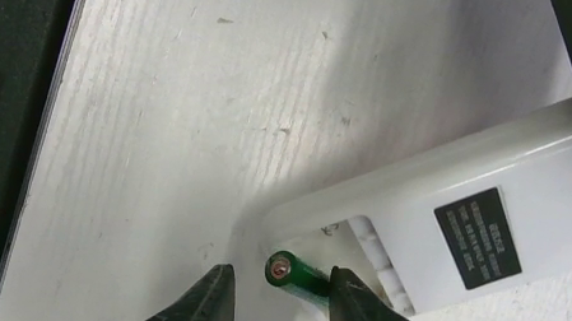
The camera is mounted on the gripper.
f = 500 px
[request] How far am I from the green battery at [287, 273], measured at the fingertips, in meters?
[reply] 0.006m
